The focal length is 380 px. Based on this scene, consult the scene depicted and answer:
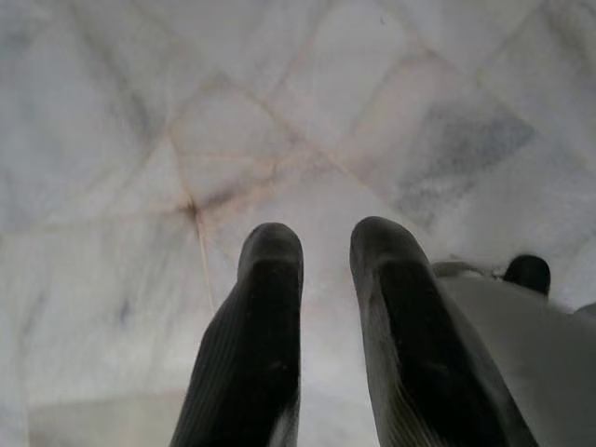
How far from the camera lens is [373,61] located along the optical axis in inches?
25.49

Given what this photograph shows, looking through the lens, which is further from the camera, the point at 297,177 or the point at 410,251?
the point at 297,177

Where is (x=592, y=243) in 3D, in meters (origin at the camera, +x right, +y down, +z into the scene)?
(0.486, 0.035, 0.616)

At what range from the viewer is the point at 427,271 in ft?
0.241

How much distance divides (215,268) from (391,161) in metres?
0.356

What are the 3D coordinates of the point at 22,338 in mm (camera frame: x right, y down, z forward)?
(-514, 217, 700)

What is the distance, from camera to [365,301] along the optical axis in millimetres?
76

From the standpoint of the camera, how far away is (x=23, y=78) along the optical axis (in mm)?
724

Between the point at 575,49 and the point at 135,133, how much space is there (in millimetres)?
770

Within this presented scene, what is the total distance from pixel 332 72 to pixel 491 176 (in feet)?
1.058

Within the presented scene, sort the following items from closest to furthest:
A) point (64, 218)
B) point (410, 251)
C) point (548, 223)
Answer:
point (410, 251) < point (548, 223) < point (64, 218)

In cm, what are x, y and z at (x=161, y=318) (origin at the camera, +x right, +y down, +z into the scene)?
(-24.5, 17.3, 67.1)

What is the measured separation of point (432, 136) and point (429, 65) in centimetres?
12.2

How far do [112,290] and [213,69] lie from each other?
0.437 meters

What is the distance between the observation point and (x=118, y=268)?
26.75 inches

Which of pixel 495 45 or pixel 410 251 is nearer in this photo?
pixel 410 251

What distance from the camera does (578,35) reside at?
0.624 metres

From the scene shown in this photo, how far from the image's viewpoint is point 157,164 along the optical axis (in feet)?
2.207

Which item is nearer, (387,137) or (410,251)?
(410,251)

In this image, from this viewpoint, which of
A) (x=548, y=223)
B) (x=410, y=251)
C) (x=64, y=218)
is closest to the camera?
(x=410, y=251)

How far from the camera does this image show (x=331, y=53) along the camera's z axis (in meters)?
0.653

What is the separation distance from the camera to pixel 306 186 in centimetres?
65.0

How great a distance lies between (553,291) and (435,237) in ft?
0.697
